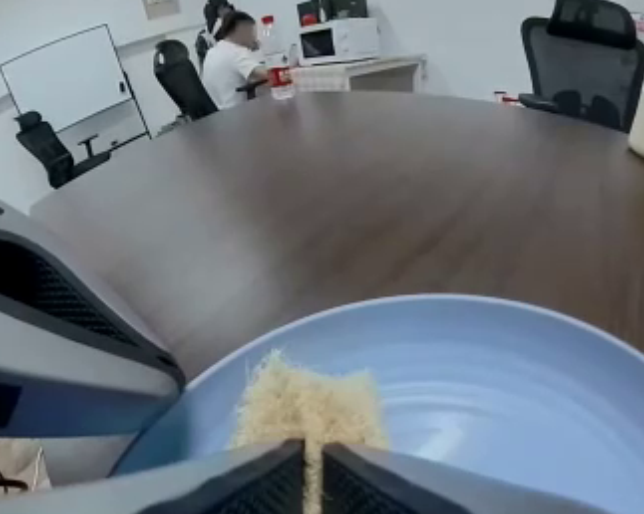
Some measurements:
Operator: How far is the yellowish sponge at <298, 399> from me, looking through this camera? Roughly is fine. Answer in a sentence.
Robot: The range from the camera to the yellowish sponge at <298, 399> is 12cm.
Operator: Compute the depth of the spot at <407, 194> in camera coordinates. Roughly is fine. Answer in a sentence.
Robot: The spot at <407, 194> appears at a camera distance of 29cm.
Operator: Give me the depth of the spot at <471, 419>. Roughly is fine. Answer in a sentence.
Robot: Seen from the camera, the spot at <471, 419> lies at a depth of 11cm.
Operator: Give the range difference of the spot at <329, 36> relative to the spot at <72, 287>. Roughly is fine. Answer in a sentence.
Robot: The additional distance from the camera to the spot at <329, 36>, beyond the spot at <72, 287>, is 169cm.
